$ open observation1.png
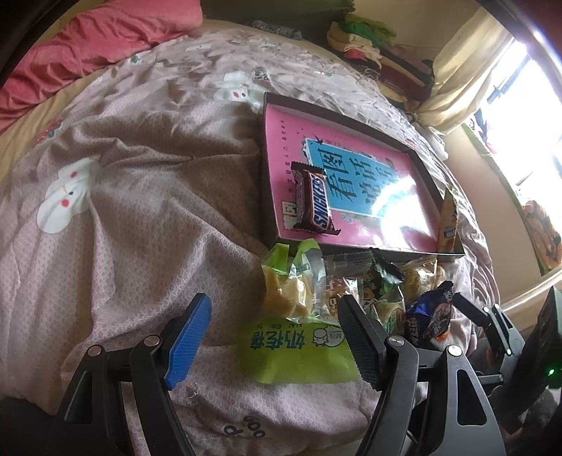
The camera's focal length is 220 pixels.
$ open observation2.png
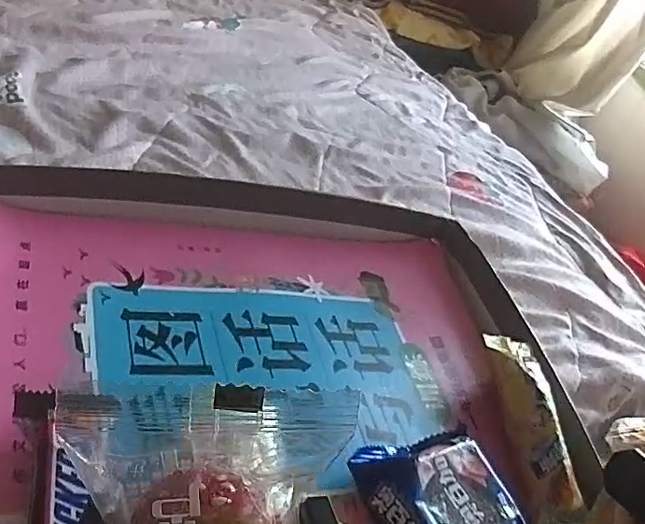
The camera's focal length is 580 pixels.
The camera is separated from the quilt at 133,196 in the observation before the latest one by 5.6 inches.
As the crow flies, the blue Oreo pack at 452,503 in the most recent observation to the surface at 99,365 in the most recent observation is 6.1 inches.
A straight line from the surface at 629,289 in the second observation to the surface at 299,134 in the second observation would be 14.2 inches long.
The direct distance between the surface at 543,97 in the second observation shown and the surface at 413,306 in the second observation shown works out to 57.6 inches.
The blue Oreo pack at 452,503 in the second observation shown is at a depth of 8.3 inches.
